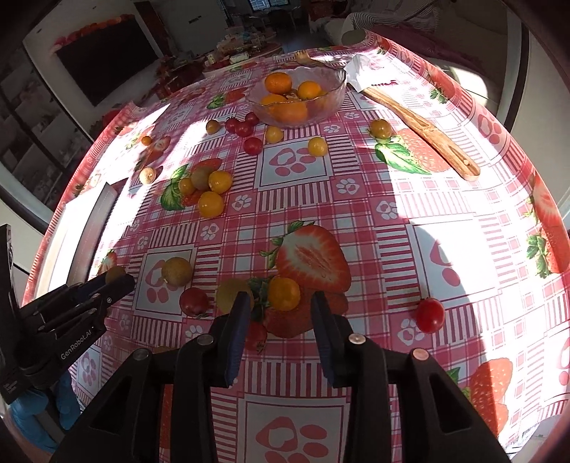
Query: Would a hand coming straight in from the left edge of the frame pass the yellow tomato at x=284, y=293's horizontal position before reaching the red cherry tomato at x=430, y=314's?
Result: Yes
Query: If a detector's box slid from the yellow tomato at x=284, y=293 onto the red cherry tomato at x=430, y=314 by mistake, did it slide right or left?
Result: Right
